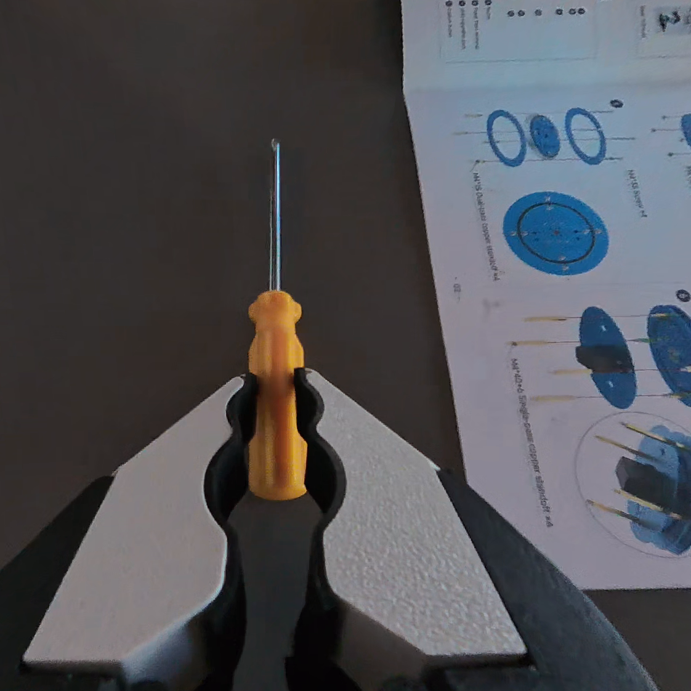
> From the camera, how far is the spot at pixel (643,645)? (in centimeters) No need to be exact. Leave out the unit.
14
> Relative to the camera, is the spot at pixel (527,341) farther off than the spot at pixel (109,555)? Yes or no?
yes
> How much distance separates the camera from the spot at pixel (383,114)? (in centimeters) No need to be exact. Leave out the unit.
24
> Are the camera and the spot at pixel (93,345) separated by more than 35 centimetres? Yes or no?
no
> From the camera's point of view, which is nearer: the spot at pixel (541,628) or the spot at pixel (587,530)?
spot at pixel (541,628)
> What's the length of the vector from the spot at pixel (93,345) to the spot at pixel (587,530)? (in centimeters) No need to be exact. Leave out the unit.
17
